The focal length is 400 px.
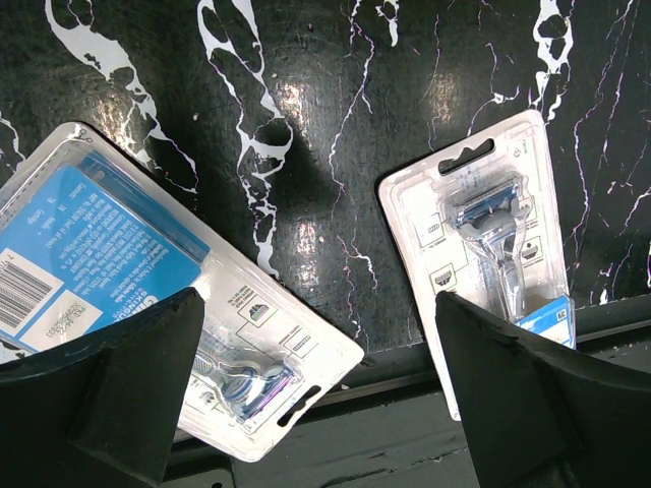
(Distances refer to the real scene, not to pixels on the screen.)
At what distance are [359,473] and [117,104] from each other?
10.84 inches

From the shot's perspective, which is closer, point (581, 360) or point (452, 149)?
point (581, 360)

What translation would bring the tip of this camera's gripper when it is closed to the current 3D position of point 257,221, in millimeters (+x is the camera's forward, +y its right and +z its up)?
(50, -33, 33)

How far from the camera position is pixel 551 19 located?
0.20 meters

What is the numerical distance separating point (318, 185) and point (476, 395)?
0.12 metres

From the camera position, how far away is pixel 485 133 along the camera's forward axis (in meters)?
0.21

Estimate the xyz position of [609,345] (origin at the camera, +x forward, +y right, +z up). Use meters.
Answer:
(0.312, 0.225, -0.077)

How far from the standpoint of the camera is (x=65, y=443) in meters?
0.07

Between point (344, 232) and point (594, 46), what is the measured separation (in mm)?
170

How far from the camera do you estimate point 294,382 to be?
0.23 meters

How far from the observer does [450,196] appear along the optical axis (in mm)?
220

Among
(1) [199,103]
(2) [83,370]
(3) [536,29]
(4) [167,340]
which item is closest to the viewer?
(2) [83,370]

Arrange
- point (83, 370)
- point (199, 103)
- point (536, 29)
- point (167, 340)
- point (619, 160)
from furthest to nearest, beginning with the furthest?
point (619, 160)
point (536, 29)
point (199, 103)
point (167, 340)
point (83, 370)

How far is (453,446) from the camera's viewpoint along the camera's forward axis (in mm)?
299

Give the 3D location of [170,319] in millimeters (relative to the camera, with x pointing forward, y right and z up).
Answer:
(116, -46, -21)

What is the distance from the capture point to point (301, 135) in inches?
7.48

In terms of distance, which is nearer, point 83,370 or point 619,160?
point 83,370

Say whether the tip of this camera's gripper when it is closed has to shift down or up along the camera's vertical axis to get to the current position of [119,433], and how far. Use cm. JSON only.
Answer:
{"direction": "down", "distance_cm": 2.2}

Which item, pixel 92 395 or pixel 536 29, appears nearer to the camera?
pixel 92 395

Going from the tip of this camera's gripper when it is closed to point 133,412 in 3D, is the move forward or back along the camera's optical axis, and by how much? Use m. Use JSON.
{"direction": "back", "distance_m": 0.055}

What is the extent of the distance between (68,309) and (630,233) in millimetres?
340

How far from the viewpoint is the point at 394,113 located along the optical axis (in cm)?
19.8

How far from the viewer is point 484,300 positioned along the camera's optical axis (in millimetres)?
254

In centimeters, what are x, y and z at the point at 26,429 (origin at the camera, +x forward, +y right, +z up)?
(6.0, -4.6, -2.8)

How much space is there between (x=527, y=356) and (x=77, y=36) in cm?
19.0

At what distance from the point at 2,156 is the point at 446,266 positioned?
22.3 centimetres

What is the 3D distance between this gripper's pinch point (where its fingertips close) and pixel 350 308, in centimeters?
8.7
